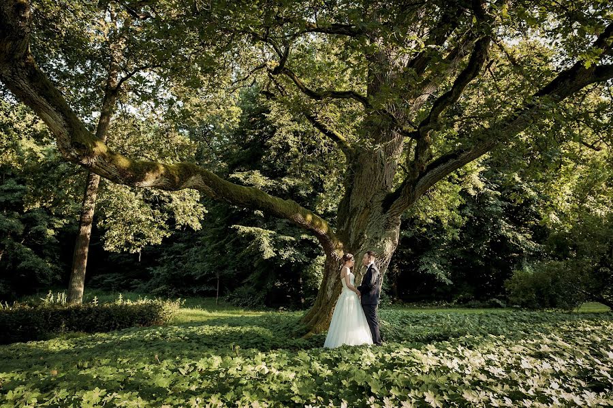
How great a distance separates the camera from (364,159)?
941 centimetres

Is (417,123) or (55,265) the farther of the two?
(55,265)

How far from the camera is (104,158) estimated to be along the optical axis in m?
5.39

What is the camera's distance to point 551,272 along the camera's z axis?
1527 cm

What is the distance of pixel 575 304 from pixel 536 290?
136 cm

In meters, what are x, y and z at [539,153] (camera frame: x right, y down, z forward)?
(5.20, -1.13, 8.64)

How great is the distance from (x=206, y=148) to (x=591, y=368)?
25.1m

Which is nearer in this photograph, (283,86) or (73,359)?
(73,359)

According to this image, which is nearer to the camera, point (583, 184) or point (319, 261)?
point (583, 184)

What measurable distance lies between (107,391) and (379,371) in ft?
8.59

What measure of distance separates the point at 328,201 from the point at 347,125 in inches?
189

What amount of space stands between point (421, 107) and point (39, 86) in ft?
25.6

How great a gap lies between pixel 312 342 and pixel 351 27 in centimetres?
646

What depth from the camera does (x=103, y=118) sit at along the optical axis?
13.6m

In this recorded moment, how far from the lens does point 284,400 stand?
11.4 feet

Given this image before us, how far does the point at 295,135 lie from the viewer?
66.5 feet

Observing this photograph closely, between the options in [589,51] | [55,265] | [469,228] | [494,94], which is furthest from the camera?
[55,265]

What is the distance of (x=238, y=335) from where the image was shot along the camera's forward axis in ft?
27.8

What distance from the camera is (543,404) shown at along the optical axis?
3.18m

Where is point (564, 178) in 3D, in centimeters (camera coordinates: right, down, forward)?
(752, -74, 1128)

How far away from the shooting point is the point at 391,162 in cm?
919

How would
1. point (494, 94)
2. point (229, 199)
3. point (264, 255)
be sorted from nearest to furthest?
1. point (229, 199)
2. point (494, 94)
3. point (264, 255)

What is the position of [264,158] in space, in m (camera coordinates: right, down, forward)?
(-2.18, -2.37, 20.09)
